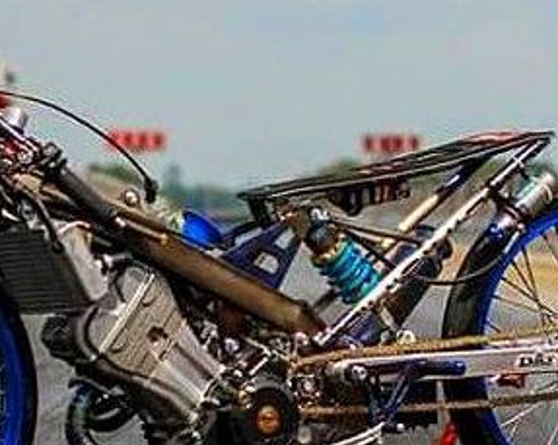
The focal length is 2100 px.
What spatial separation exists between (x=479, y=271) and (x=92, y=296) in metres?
1.33

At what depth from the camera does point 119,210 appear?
593 cm

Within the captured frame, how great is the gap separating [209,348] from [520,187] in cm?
124

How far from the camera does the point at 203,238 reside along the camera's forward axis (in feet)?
20.1

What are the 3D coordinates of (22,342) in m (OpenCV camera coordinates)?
(-0.73, 0.34, 5.95)

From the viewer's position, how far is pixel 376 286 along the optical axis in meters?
6.29

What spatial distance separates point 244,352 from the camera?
238 inches

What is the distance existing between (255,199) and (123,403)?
750 millimetres

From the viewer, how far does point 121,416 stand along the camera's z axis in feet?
19.7

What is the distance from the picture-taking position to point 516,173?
6.61m

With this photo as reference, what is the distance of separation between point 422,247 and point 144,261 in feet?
3.00

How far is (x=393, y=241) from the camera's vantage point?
6.41 metres

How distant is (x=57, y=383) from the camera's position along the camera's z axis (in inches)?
478

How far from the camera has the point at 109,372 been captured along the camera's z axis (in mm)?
5833

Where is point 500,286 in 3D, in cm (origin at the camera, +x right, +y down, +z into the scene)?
(69, 20, 658)

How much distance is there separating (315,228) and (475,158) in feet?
1.89

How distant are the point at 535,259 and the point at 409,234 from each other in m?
0.53

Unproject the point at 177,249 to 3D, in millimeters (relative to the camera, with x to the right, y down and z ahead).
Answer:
(-287, 77, 5970)
